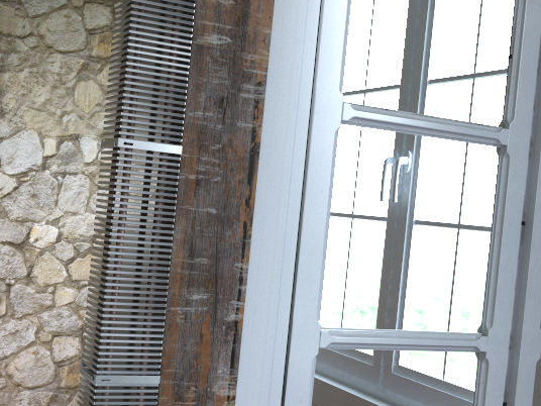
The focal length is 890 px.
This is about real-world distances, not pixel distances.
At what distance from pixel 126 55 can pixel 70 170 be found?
3.05 metres

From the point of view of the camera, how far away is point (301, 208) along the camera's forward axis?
1.66 meters

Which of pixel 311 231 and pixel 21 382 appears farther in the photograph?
pixel 21 382

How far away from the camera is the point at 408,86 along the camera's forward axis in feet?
5.82

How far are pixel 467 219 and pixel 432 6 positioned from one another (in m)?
0.44

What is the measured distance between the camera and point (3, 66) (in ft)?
14.0

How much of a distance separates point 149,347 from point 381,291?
1.62 feet

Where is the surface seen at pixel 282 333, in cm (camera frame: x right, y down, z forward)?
(2, 24, 165)

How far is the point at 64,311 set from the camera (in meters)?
4.45

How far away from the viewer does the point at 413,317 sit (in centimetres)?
180

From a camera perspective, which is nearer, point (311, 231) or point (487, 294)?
point (311, 231)

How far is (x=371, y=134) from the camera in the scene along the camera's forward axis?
5.71 feet

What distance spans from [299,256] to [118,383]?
41cm

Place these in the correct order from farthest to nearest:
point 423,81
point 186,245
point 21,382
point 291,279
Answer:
point 21,382 > point 423,81 > point 291,279 > point 186,245

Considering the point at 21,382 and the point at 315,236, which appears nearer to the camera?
the point at 315,236

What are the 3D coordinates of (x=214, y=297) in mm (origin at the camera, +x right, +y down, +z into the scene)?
(-100, 168, 1583)

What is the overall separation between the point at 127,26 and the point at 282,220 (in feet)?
1.46

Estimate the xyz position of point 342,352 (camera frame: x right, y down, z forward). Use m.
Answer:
(0.14, 0.29, 1.73)

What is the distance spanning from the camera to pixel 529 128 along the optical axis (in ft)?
6.21

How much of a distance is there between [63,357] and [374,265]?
10.0 ft

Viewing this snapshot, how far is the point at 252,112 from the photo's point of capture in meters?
1.60

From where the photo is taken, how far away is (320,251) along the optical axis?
1683 mm

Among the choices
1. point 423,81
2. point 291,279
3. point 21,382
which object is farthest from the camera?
point 21,382
